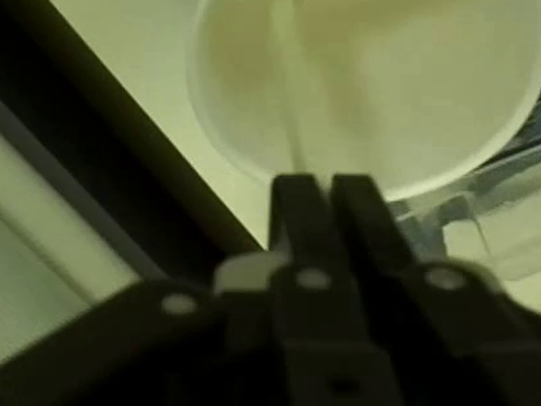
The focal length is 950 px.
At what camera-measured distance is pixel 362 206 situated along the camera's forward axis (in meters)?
0.157

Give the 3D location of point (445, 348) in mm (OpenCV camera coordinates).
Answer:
(20, 17, 116)

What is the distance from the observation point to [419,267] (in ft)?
0.446

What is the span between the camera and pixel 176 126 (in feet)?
1.275

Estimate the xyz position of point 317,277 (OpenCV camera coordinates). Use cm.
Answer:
(0.6, 1.0, 13.0)

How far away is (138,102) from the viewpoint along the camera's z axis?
0.382 meters

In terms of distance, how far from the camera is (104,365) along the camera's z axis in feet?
0.348

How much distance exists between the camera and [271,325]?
12.0cm

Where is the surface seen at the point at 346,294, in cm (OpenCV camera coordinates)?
(1.0, 1.2, 12.8)

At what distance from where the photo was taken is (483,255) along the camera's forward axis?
424 millimetres

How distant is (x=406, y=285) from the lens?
13.2cm

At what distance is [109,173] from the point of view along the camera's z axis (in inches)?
31.32
